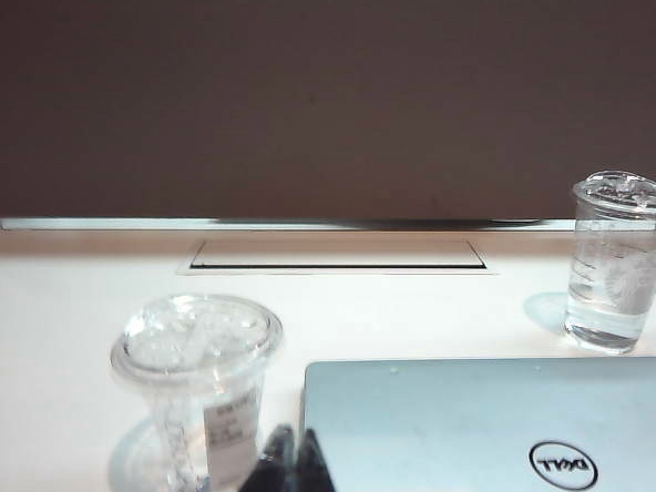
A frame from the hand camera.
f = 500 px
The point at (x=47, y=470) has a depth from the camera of 34 centimetres.
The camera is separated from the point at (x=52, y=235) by 73 centimetres.
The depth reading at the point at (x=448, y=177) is 72 centimetres.
